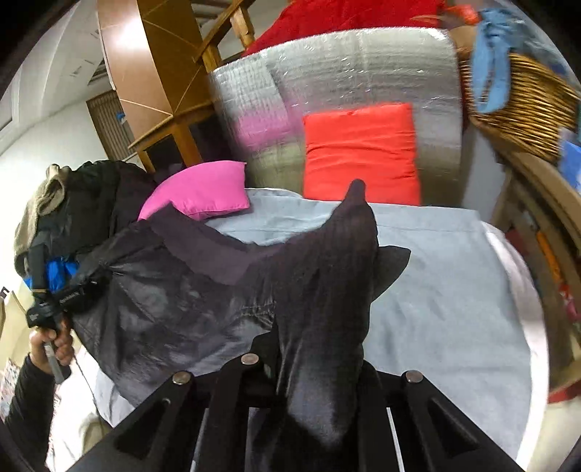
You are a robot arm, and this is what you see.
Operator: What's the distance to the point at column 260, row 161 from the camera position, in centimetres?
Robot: About 100.0 centimetres from the camera.
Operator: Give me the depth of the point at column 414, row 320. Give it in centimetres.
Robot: It's roughly 35.1 centimetres from the lens.
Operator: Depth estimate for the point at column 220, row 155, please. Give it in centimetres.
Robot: 95.5 centimetres.
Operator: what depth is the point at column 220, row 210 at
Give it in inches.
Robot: About 23.4 inches from the camera.
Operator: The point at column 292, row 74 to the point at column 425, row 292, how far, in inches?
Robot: Approximately 32.8 inches.
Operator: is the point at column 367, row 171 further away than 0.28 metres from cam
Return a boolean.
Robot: True
